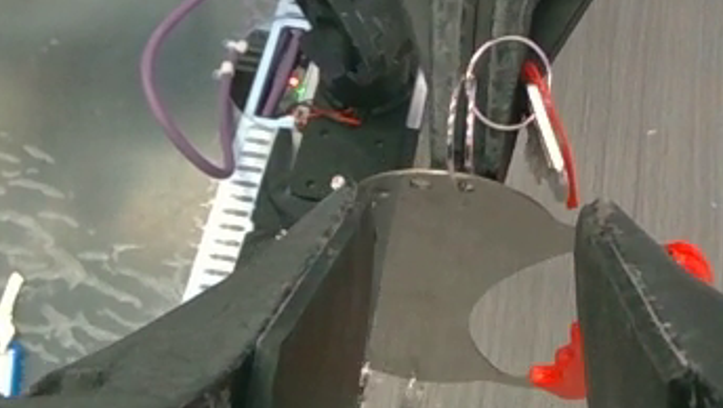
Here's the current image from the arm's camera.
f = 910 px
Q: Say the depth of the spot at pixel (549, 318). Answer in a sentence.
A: By my estimate, the spot at pixel (549, 318) is 604 mm from the camera.
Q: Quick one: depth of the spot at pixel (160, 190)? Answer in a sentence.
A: The depth of the spot at pixel (160, 190) is 655 mm.
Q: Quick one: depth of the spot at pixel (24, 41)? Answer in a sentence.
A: The camera is separated from the spot at pixel (24, 41) by 710 mm.
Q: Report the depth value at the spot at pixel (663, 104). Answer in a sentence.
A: The spot at pixel (663, 104) sits 658 mm from the camera.
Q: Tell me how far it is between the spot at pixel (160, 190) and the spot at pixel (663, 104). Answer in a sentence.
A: Measured in 3D, the distance from the spot at pixel (160, 190) to the spot at pixel (663, 104) is 368 mm.
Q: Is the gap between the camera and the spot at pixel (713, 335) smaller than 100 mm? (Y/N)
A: Y.
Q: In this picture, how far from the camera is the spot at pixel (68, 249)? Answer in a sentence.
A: The camera's distance to the spot at pixel (68, 249) comes out to 643 mm.
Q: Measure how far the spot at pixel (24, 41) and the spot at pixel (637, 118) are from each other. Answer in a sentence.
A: Taking depth into account, the spot at pixel (24, 41) and the spot at pixel (637, 118) are 463 mm apart.
